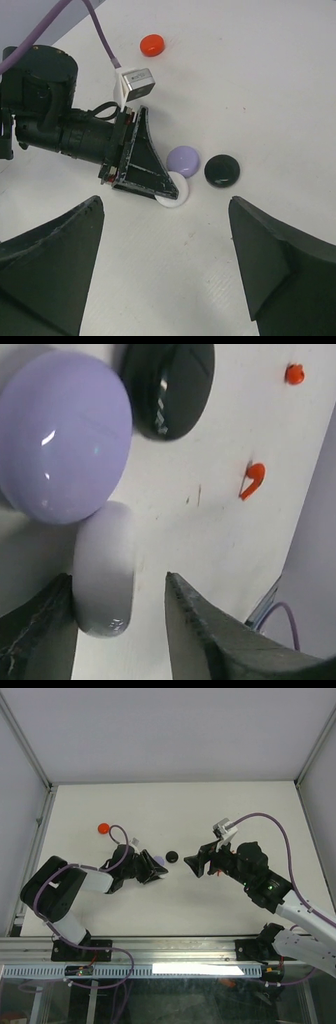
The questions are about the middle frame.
Please work out how wide the white case located at (99, 556) is.
19 mm
Camera-to-white case located at (99, 556) range?
114 mm
What's your best estimate of how long the white case located at (99, 556) is?
42 mm
